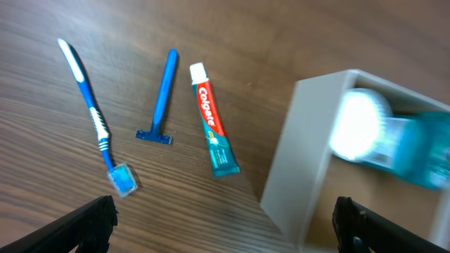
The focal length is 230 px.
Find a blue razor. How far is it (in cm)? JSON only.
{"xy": [150, 135], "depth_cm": 27.2}
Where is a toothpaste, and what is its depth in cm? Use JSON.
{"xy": [226, 167], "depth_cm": 29.5}
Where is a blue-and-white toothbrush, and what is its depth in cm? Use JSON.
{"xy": [121, 176], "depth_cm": 26.9}
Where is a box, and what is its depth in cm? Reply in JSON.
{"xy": [311, 178], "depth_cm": 22.8}
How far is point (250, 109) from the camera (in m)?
0.307
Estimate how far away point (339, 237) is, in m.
0.090
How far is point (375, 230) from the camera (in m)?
0.069
